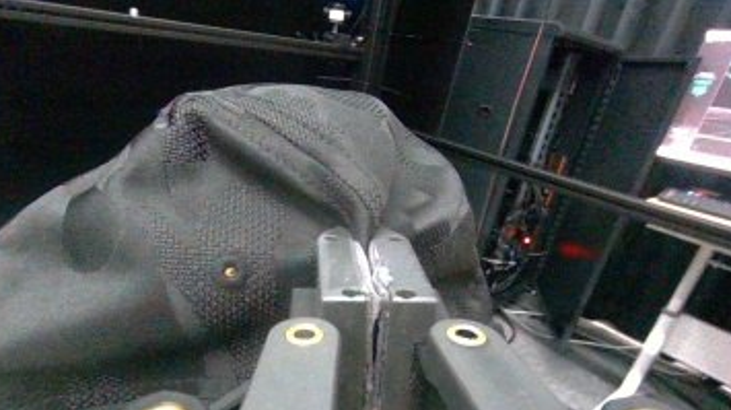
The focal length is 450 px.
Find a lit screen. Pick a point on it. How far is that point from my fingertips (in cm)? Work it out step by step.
Where the fingertips would meet: at (349, 270), depth ≈ 11.2 cm
Lit screen: at (723, 91), depth ≈ 125.5 cm
Forward = object depth − fingertip depth = 125.5 − 11.2 = 114.3 cm
Right of the fingertips ≈ 114.5 cm
Down from the fingertips ≈ -43.8 cm
Distance = √(forward² + right² + down²) = √(114.3² + 114.5² + (-43.8)²) = 167.6 cm
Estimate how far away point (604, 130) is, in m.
1.681
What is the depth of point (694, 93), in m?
1.303
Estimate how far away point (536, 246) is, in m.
1.958
